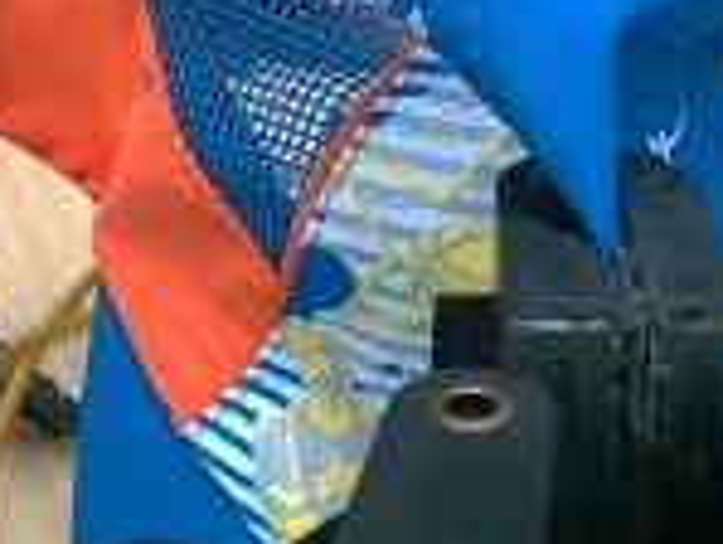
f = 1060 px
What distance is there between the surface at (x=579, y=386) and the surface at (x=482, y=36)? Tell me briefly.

Approximately 34mm.

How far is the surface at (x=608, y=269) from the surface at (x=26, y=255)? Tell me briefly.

Just about 428mm.

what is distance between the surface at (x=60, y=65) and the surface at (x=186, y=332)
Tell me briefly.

I'd say 41mm.

